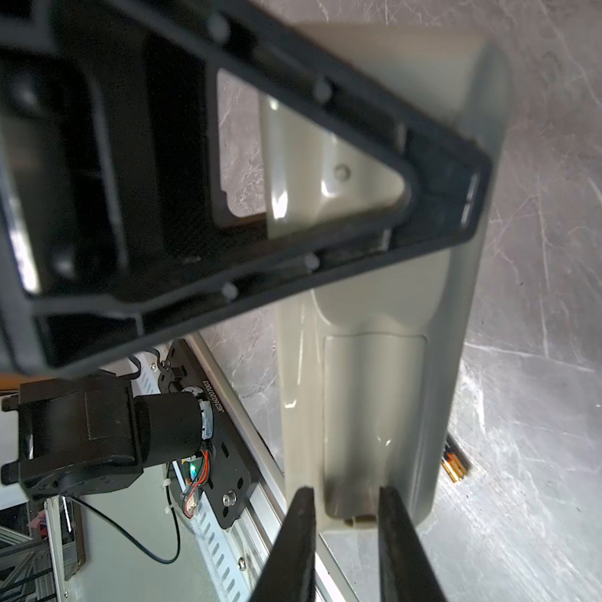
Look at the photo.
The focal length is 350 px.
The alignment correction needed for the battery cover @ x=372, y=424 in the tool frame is 0.2in to the right and 0.9in up.
